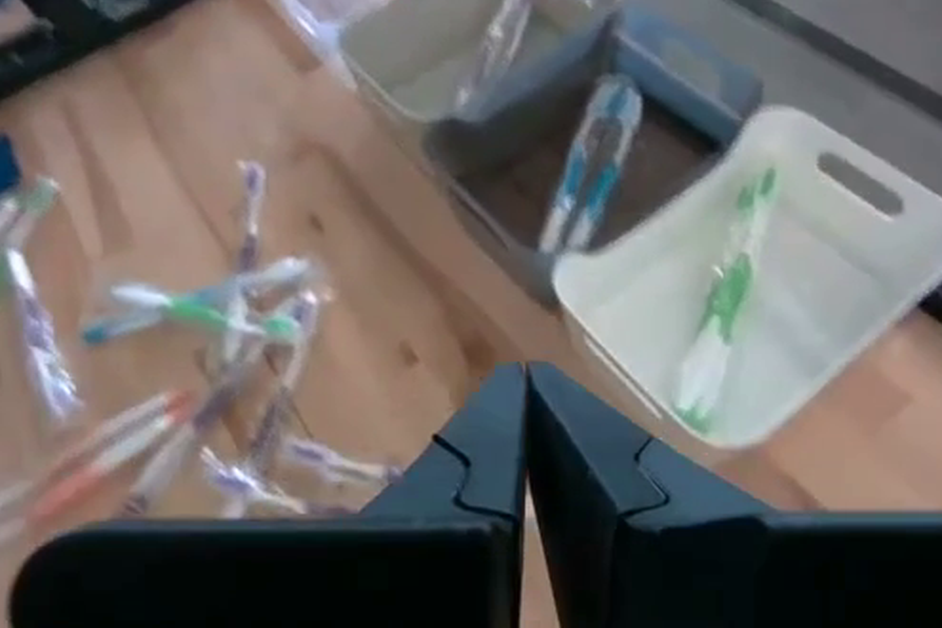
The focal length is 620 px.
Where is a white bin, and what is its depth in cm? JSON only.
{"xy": [853, 263], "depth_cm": 40.0}
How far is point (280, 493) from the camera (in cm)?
38.3
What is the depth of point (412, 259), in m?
0.462
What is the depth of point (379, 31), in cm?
49.4
